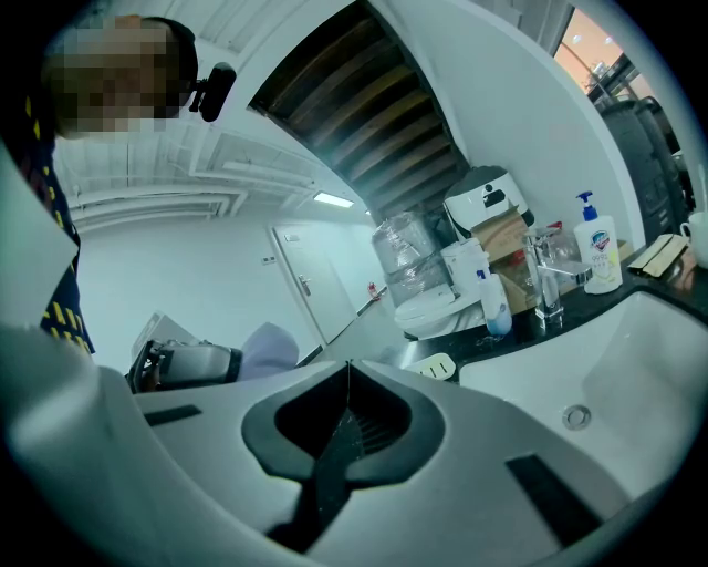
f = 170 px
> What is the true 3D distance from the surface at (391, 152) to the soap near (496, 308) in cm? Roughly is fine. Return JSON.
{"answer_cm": 187}
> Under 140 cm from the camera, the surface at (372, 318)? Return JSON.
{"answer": false}
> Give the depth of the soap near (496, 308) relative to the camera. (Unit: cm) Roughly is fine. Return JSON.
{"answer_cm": 26}
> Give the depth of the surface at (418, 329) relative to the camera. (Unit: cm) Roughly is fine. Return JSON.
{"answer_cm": 100}
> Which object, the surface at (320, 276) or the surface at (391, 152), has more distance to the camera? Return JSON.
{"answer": "surface at (320, 276)"}
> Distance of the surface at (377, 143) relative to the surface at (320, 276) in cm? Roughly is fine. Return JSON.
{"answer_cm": 215}
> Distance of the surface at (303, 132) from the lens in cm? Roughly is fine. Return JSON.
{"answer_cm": 128}
